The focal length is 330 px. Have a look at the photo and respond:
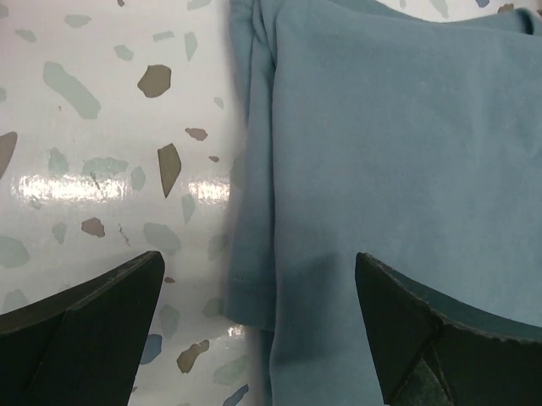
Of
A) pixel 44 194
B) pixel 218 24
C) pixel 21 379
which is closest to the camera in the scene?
pixel 21 379

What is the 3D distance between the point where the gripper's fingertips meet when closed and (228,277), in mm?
29

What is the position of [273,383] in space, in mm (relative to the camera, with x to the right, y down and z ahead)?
(-1, 88, 162)

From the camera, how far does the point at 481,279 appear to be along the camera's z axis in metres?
0.212

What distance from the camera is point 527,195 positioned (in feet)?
0.745

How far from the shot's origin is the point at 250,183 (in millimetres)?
169

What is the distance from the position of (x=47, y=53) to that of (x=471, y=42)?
231mm

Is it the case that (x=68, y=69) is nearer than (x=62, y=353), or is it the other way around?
(x=62, y=353)

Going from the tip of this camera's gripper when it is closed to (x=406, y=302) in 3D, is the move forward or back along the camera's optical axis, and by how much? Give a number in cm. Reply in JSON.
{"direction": "back", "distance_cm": 5.5}

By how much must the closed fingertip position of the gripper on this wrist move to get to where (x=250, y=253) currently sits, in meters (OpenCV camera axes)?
(-0.005, 0.000, 0.020)

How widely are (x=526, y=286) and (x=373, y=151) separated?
15.1cm

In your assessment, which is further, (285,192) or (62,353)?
(285,192)

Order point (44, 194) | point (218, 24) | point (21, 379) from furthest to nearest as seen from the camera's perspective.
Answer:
point (218, 24), point (44, 194), point (21, 379)

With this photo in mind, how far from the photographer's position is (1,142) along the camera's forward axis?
14.6 cm

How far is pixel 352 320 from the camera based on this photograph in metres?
0.173

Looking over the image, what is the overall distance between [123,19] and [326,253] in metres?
0.156

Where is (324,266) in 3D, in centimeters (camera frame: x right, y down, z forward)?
(2.5, 3.1, 17.1)

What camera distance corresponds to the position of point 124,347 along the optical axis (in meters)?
0.109

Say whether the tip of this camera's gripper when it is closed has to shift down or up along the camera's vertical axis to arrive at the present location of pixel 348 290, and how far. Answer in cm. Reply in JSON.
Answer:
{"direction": "down", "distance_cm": 2.0}

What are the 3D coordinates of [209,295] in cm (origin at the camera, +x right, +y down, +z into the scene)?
(-3.5, 4.7, 17.1)

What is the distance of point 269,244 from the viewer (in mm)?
169

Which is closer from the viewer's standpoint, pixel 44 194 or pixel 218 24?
pixel 44 194

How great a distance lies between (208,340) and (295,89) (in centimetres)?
13.7

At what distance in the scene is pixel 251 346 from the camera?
6.97 inches

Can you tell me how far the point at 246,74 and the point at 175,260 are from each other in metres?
0.103

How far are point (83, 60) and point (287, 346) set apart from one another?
0.172 meters

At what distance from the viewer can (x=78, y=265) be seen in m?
0.154
